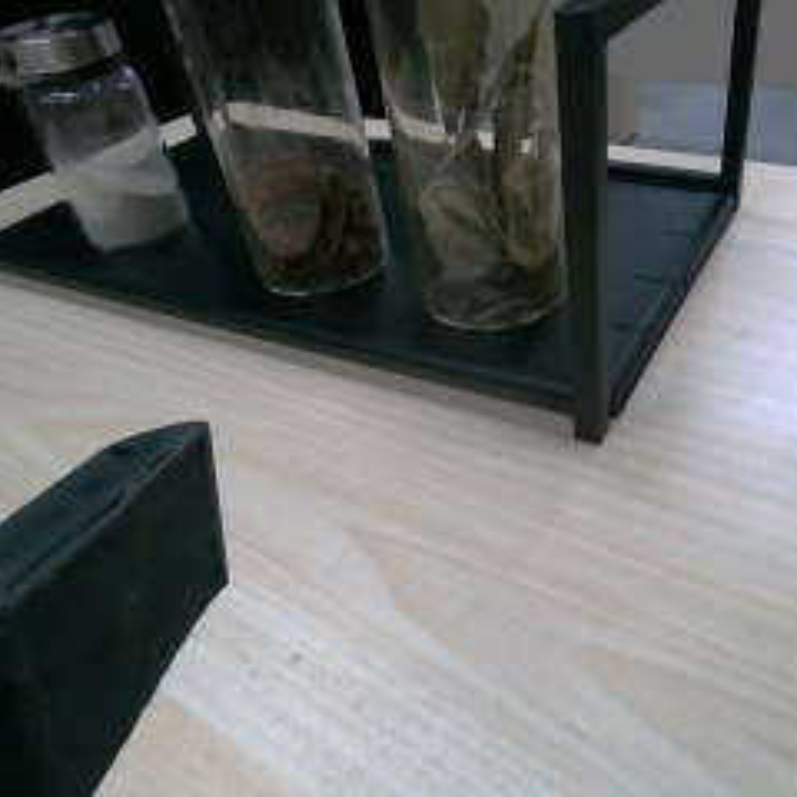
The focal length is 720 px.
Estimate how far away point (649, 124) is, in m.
2.308
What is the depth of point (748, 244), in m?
0.356
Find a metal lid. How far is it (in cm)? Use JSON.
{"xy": [51, 44], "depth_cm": 32.8}
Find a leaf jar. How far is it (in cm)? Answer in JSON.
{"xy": [260, 44], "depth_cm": 27.1}
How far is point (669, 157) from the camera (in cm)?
44.8
